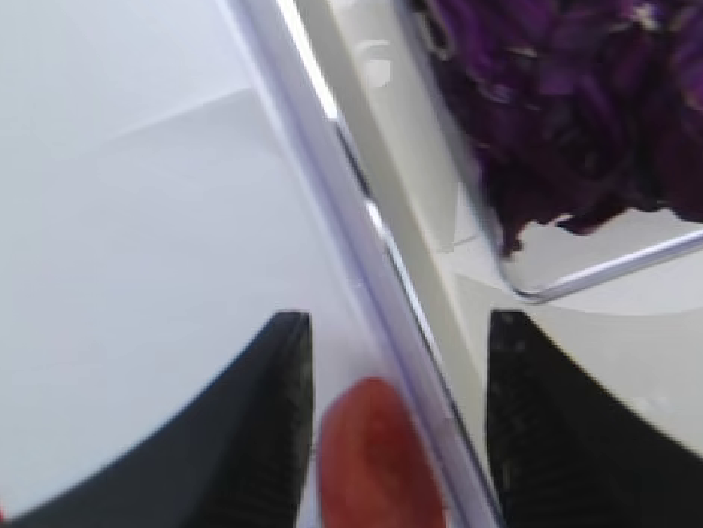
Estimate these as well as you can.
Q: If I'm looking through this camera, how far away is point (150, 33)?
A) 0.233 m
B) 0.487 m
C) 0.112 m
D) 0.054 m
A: A)
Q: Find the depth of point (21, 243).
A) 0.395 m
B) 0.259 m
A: B)
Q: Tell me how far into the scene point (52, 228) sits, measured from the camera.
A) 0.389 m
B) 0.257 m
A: B)
